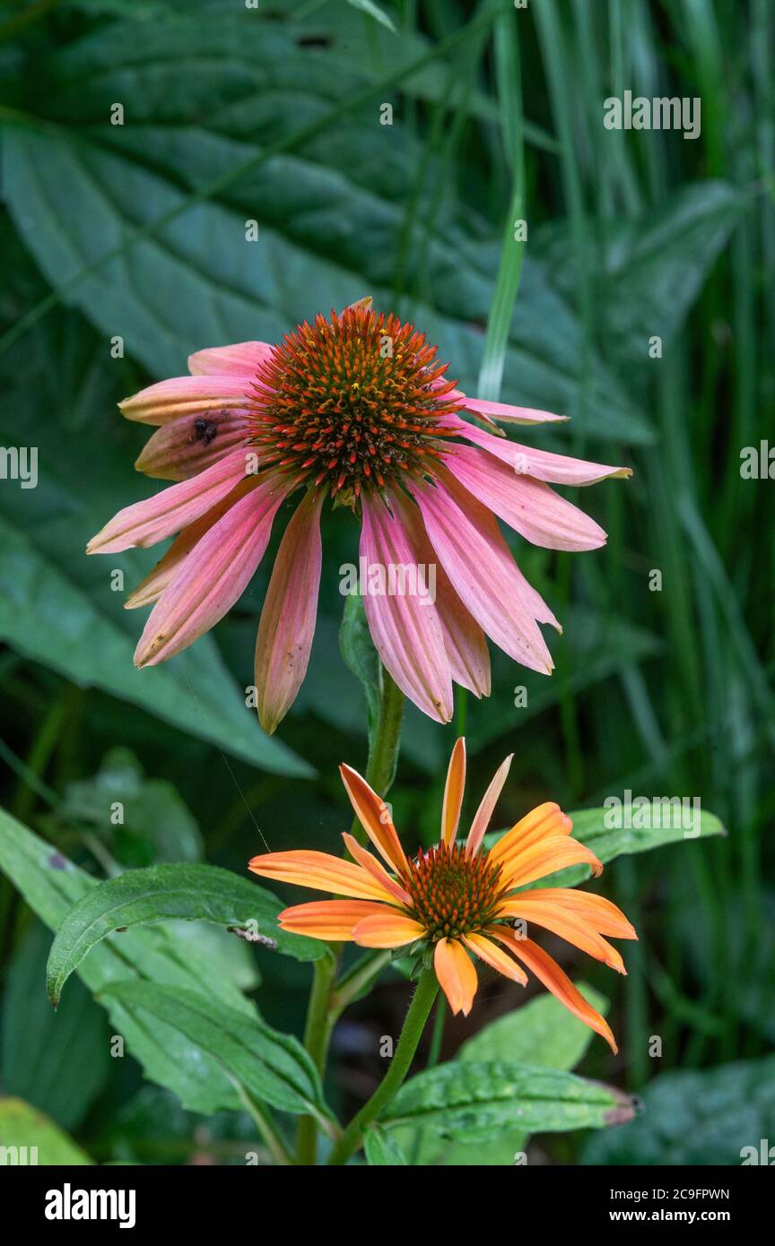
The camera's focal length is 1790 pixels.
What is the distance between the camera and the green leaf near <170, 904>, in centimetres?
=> 28.6 cm.
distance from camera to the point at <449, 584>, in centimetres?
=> 27.4 cm.
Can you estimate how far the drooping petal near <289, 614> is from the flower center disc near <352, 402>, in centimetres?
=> 3.9 cm.
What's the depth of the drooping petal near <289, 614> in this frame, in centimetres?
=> 27.1 cm.
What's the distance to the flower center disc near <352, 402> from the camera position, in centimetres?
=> 28.8 cm.
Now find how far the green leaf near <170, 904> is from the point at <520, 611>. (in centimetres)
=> 7.3 cm.
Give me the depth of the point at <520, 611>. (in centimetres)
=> 27.2 cm.
